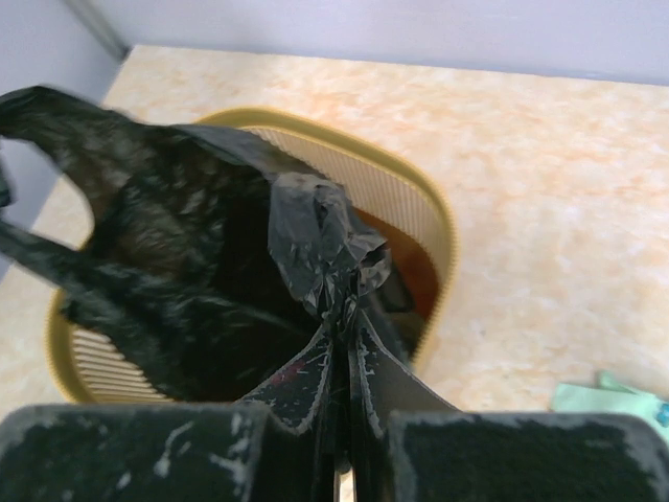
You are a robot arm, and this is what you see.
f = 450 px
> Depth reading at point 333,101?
722 mm
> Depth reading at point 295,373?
91 mm
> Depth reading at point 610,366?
486 mm
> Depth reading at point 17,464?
32 mm
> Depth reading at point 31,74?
777 mm
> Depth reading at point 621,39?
570 mm
